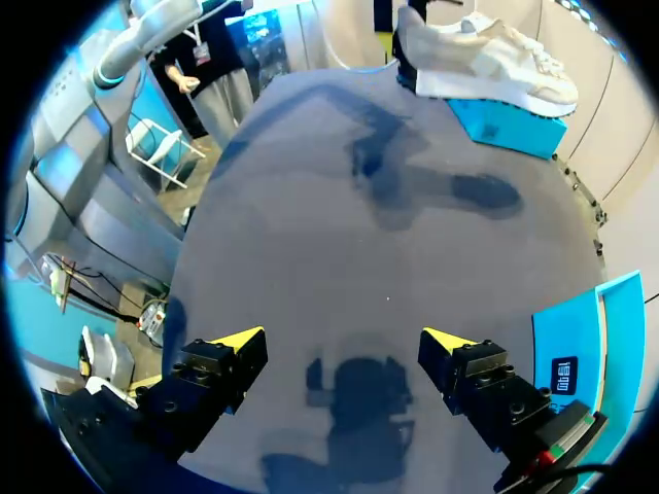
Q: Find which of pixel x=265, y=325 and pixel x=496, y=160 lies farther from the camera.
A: pixel x=496, y=160
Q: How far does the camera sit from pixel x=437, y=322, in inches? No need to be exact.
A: 10 in
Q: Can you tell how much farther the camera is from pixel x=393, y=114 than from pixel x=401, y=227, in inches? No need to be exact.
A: 5 in
